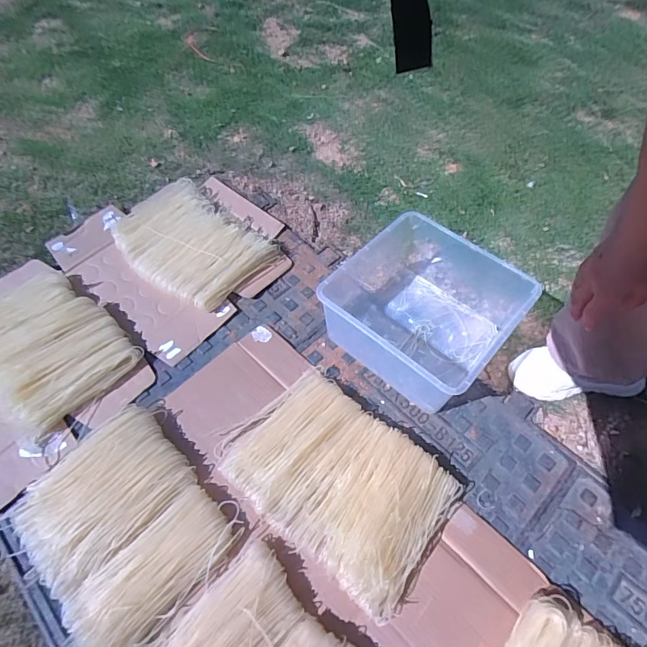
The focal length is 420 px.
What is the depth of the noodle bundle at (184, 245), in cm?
95.4
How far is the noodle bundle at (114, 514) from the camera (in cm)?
66.0
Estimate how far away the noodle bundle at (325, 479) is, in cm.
68.9
